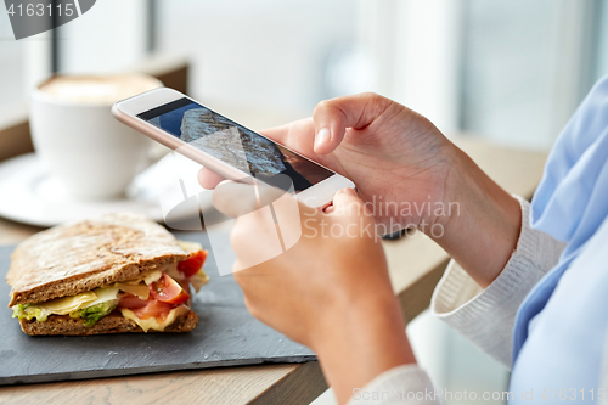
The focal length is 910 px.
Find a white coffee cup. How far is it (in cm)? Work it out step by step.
Location: (89, 133)
Endpoints: (72, 76), (107, 198)
Size in pixels = √((107 - 72)² + (198 - 76)²) = 127 px
True size ≈ 8.9 cm
Distance = focal length × true size / size in pixels = 910 × 8.9 / 127 = 63.8 cm
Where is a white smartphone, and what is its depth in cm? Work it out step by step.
Location: (226, 144)
Endpoints: (117, 102), (353, 187)
Size in pixels = √((353 - 117)² + (187 - 102)²) = 251 px
True size ≈ 13.3 cm
Distance = focal length × true size / size in pixels = 910 × 13.3 / 251 = 48.2 cm
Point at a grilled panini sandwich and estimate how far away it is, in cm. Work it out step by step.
Location: (106, 277)
Endpoints: (9, 282), (206, 275)
Size in pixels = √((206 - 9)² + (282 - 275)²) = 197 px
True size ≈ 10.6 cm
Distance = focal length × true size / size in pixels = 910 × 10.6 / 197 = 49.0 cm
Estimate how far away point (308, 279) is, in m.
0.406
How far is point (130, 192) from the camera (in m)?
0.674
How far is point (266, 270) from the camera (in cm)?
41.3
